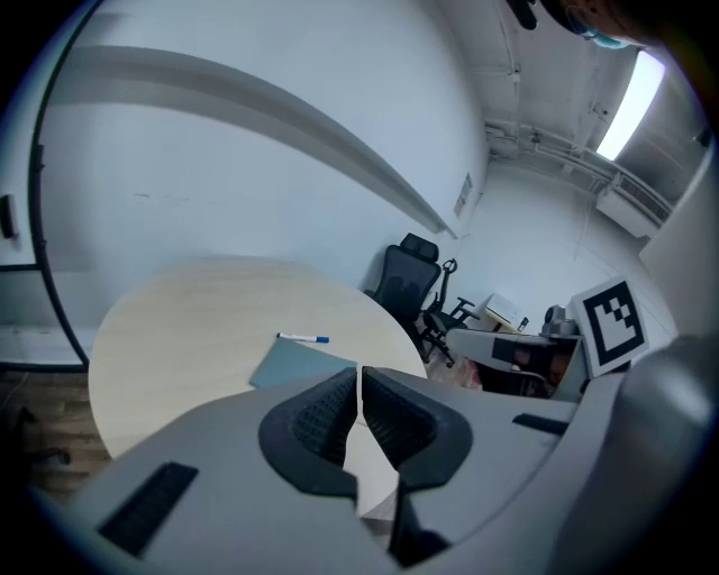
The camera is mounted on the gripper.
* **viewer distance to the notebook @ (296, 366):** 15.2 inches.
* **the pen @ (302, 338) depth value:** 19.0 inches.
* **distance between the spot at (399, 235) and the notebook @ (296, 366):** 66.8 inches.
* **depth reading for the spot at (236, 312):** 18.4 inches.
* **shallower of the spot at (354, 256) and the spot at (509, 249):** The spot at (354, 256).
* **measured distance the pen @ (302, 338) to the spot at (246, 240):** 26.2 inches.
